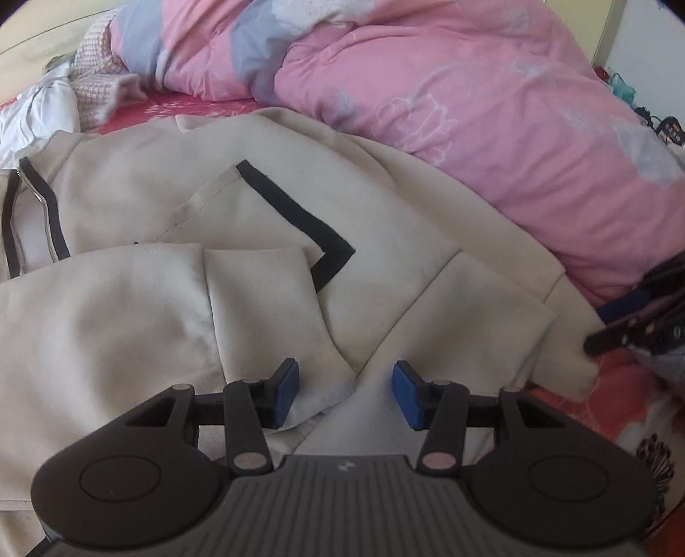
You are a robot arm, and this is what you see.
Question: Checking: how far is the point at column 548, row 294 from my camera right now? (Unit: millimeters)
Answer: 207 millimeters.

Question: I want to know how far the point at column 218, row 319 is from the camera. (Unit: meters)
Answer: 0.164 meters.

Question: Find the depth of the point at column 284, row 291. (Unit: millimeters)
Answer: 184 millimeters.

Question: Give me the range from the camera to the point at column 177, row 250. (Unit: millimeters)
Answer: 174 millimeters.

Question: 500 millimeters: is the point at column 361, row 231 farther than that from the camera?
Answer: No.

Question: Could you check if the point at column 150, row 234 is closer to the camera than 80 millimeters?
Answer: No.

